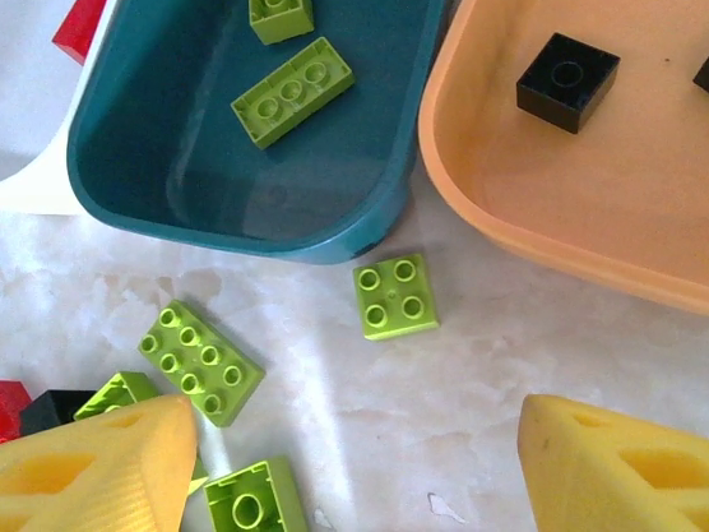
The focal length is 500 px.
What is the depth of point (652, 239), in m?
0.21
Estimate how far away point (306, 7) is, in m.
0.28
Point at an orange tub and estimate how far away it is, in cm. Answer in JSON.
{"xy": [642, 206], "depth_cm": 21.6}
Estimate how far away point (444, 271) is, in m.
0.23
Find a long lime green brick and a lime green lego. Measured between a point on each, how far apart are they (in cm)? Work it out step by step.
Long lime green brick: pixel (197, 359), depth ≈ 24.4 cm
Lime green lego: pixel (316, 75), depth ≈ 27.5 cm
Difference in the image plane ≈ 15.8 cm
Depth difference = 27.5 - 24.4 = 3.1 cm
Total distance = sqrt(difference in the image plane^2 + depth difference^2) = sqrt(15.8^2 + 3.1^2) = 16.1 cm
